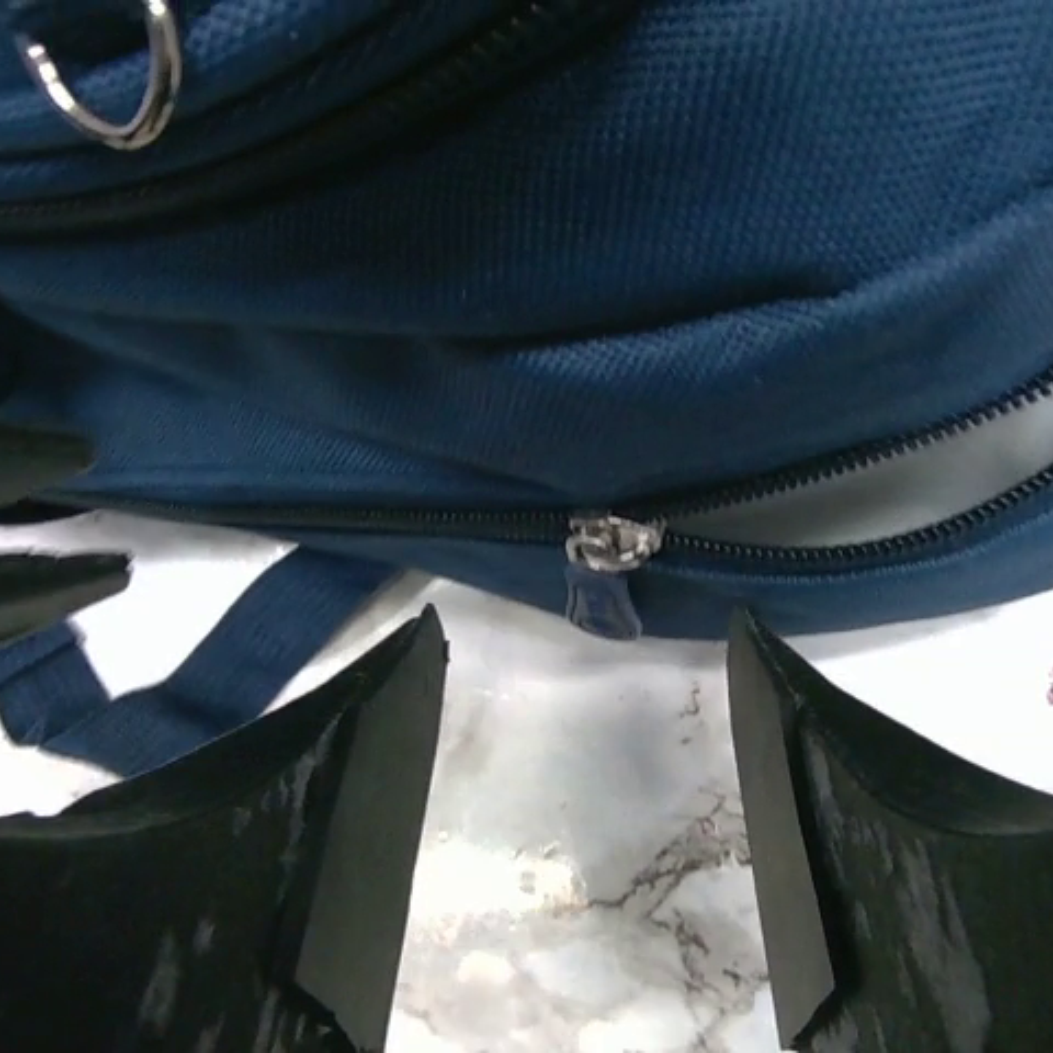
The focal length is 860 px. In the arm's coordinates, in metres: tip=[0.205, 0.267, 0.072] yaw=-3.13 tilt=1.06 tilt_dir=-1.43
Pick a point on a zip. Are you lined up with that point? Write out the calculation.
Zip: at (538, 31)
Going straight down, the gripper lands at: (648, 654)
Offset right in the picture ~ 0.020 m (measured parallel to the ground, though from here the point appears left of the landing spot)
Offset up in the picture ~ 0.045 m
Picture right, in the arm's axes = (cos(yaw), sin(yaw)) = (cos(-3.13), sin(-3.13)) = (-1.000, -0.012)
Picture up, in the arm's axes = (-sin(yaw), cos(yaw)) = (0.012, -1.000)
Move = offset right * picture right + offset up * picture up = 0.020 * (-1.000, -0.012) + 0.045 * (0.012, -1.000) = (-0.019, -0.045) m
Target = tip + move = (0.205, 0.267) + (-0.019, -0.045) = (0.186, 0.222) m
Distance to move = sqrt((-0.019)**2 + (-0.045)**2) = 0.049 m
Lined up (within 0.02 m)? 0.049 >= 0.02, so no
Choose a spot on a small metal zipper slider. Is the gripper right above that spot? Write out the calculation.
Small metal zipper slider: at (606, 547)
Going straight down, the gripper lands at: (648, 654)
Offset right in the picture ~ 0.009 m (measured parallel to the ground, though from here the point appears left of the landing spot)
Offset up in the picture ~ 0.014 m
Picture right, in the arm's axes = (cos(yaw), sin(yaw)) = (cos(-3.13), sin(-3.13)) = (-1.000, -0.012)
Picture up, in the arm's axes = (-sin(yaw), cos(yaw)) = (0.012, -1.000)
Move = offset right * picture right + offset up * picture up = 0.009 * (-1.000, -0.012) + 0.014 * (0.012, -1.000) = (-0.009, -0.014) m
Target = tip + move = (0.205, 0.267) + (-0.009, -0.014) = (0.196, 0.253) m
Distance to move = sqrt((-0.009)**2 + (-0.014)**2) = 0.017 m
Lined up (within 0.02 m)? 0.017 < 0.02, so yes
